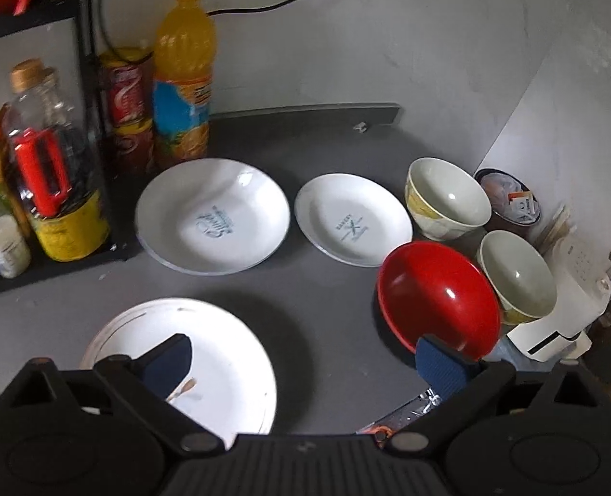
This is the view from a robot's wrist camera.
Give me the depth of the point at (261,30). 47.3 cm
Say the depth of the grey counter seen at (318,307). 45.1 cm
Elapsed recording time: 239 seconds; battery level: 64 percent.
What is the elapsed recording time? The elapsed recording time is 239 seconds.
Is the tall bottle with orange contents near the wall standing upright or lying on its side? Standing upright
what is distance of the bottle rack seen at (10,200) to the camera 31.7 cm
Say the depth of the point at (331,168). 62.3 cm
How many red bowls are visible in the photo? There is one red bowl visible.
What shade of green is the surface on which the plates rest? The surface is grey, not green.
